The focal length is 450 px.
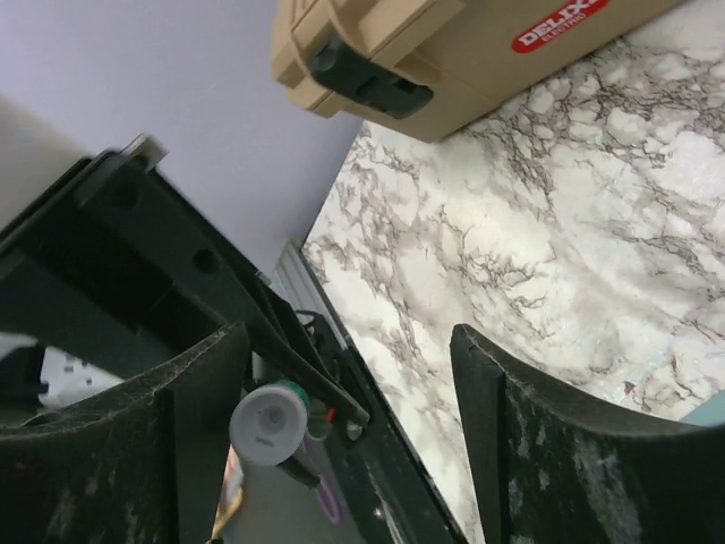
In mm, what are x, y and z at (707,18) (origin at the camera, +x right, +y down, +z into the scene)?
(248, -186, 320)

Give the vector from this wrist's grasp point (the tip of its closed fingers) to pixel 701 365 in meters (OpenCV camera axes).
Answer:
(0.226, 0.040, 0.139)

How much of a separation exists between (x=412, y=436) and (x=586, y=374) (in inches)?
8.26

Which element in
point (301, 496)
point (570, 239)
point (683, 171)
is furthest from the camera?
point (301, 496)

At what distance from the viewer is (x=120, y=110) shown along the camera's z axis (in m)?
0.589

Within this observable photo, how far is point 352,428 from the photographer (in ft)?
1.858

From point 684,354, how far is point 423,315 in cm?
25.9

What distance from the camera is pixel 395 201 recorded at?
58.1cm

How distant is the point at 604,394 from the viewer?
13.14 inches

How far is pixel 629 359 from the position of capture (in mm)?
324

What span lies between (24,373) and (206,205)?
0.362 metres

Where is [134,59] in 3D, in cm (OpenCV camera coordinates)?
(-29.6, -27.6, 56.1)

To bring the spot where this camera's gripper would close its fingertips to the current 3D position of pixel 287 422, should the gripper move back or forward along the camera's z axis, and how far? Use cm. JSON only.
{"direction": "back", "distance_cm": 3.2}

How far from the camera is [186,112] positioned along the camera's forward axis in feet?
2.036

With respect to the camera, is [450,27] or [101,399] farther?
[450,27]

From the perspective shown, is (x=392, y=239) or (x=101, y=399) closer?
(x=101, y=399)

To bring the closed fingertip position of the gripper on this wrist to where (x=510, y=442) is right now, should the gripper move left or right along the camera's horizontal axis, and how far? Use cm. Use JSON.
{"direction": "right", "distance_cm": 3.5}

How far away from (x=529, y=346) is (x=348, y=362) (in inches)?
10.63

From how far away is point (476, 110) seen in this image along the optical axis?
0.461m

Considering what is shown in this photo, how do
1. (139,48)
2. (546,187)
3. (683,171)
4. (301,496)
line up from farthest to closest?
(301,496), (139,48), (546,187), (683,171)

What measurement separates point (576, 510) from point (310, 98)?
40.5 cm

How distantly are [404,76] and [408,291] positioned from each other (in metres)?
0.248

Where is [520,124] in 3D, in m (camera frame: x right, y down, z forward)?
(0.153, -0.150, 0.439)

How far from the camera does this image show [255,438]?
0.114m

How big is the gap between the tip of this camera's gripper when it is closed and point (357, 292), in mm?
468

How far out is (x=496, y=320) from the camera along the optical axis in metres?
0.424
